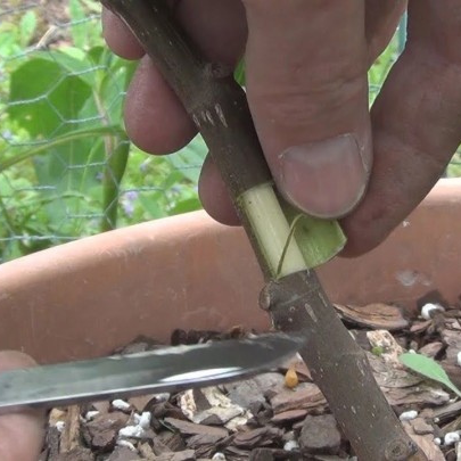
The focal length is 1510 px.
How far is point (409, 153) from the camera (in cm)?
36.4
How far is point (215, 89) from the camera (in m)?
0.34
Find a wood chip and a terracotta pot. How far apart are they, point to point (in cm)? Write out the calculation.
Wood chip: pixel (373, 315), depth: about 50.3 cm
Terracotta pot: pixel (230, 280), depth: about 49.1 cm
Offset across the image: about 4.9 cm
Depth offset = 50.3 - 49.1 = 1.2 cm
Total distance = sqrt(offset across the image^2 + depth offset^2) = sqrt(4.9^2 + 1.2^2) = 5.0 cm
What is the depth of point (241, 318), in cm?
49.4
